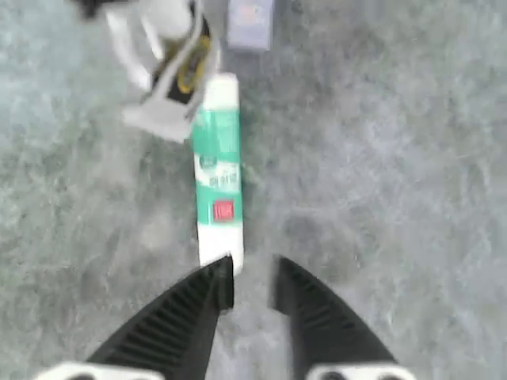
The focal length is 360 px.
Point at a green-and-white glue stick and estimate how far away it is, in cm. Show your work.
Pixel: (215, 134)
Opposite edges: (195, 174), (240, 173)
Apparent size = sqrt((240 - 195)**2 + (174 - 173)**2) = 45 px
Actual size ~ 1.9 cm
Depth = focal length * actual size / apparent size = 360 * 1.9 / 45 = 15.2 cm
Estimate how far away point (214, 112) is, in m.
0.15
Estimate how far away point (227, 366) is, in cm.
18.1
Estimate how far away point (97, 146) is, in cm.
16.1
